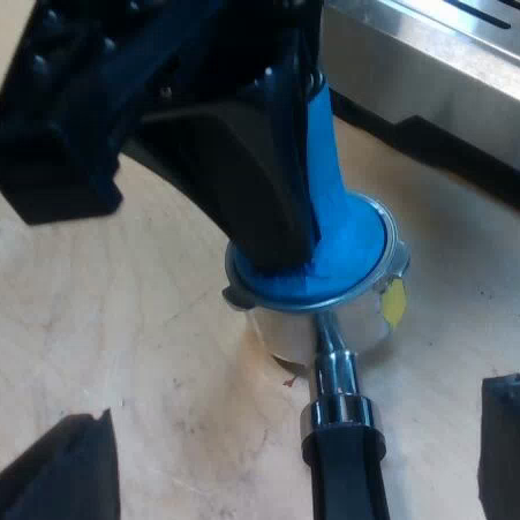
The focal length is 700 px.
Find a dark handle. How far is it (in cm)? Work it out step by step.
Position in the image: (344, 456)
Edge pixels: (312, 494), (382, 487)
Size in pixels = √((382 − 312)² + (494 − 487)²) = 70 px
Physical size ≈ 2.0 cm
Distance from the camera = focal length × physical size ÷ size in pixels = 700 × 2.0 ÷ 70 = 20.0 cm
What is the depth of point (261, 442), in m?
0.236
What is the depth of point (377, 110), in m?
0.310
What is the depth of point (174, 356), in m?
0.260
